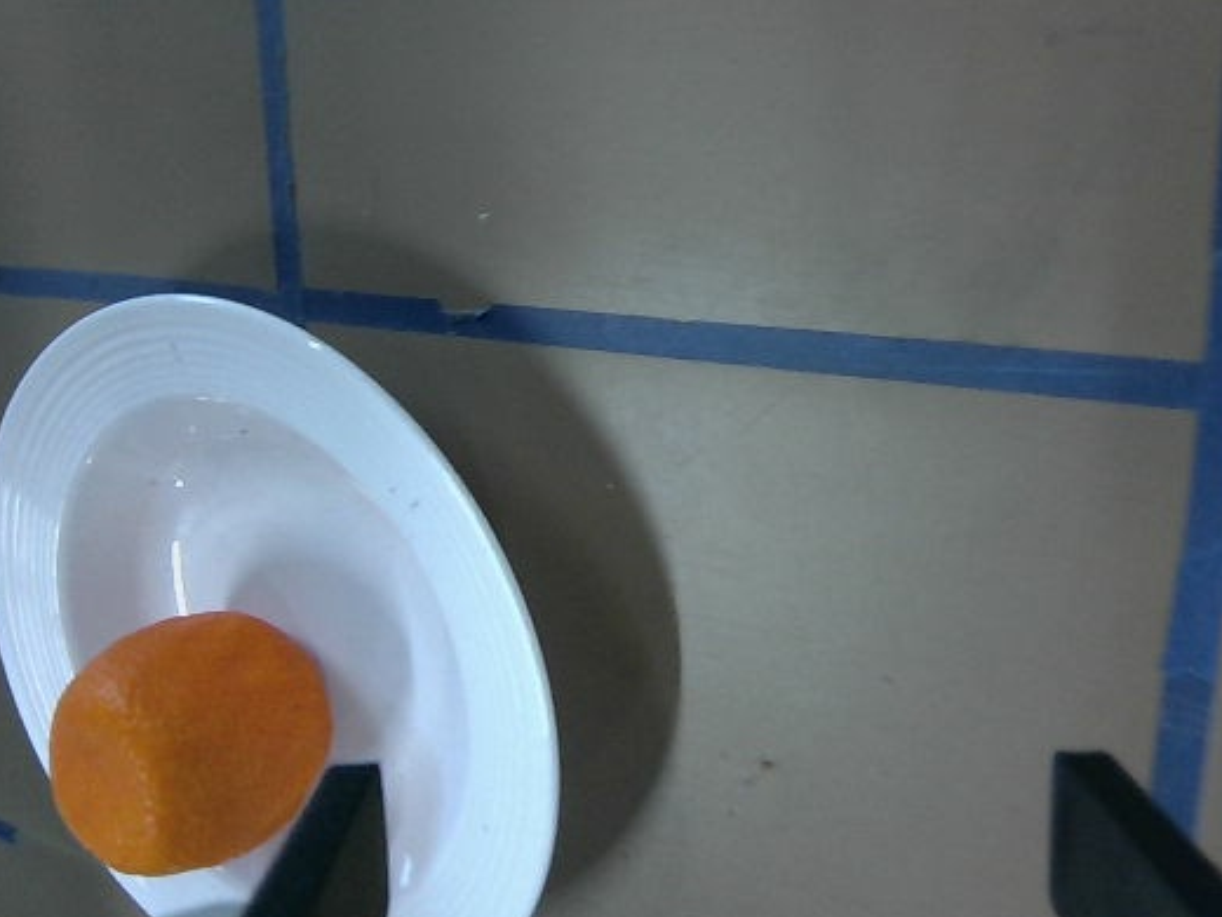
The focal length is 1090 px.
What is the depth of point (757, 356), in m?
0.260
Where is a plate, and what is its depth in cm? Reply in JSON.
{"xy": [193, 459], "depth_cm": 33.2}
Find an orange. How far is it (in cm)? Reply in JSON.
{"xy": [193, 730], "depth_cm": 29.5}
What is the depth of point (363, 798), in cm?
13.5
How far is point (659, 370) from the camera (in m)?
0.272
